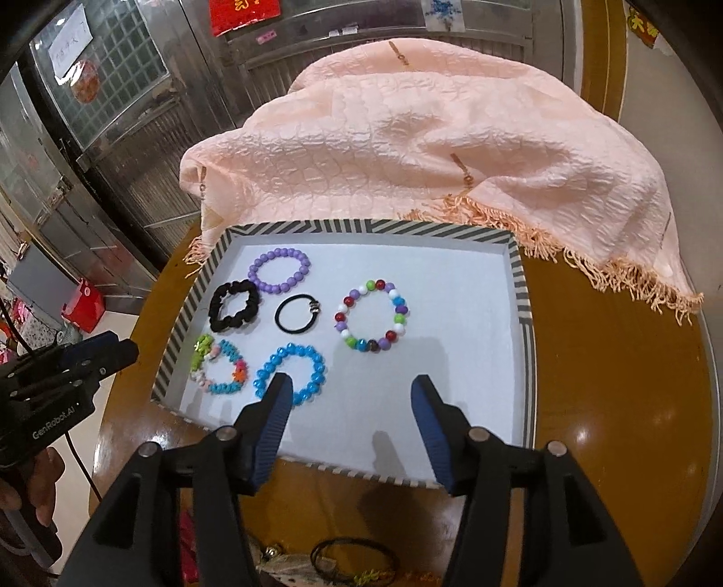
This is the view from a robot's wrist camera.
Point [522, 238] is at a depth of 262 mm.
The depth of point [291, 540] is 161 mm.
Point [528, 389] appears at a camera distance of 166 mm.
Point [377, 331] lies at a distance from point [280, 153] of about 247 mm.
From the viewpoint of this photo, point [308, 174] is 330 mm away.
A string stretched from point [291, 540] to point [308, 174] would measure 400 mm.
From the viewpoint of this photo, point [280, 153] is 300 mm away.
